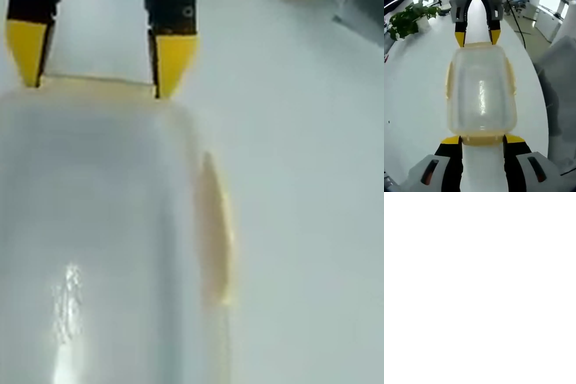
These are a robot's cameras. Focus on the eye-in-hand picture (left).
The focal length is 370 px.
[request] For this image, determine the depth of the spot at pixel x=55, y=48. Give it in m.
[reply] It's 0.326m away.
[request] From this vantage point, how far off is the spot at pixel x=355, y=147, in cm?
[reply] Looks like 38.7cm.
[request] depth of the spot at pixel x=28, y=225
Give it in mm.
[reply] I'd estimate 196mm.
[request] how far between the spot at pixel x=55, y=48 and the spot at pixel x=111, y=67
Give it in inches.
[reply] I get 2.4in.
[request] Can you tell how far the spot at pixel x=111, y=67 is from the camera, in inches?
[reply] The camera is 12.8in from the spot at pixel x=111, y=67.
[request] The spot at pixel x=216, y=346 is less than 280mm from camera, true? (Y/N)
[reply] Y
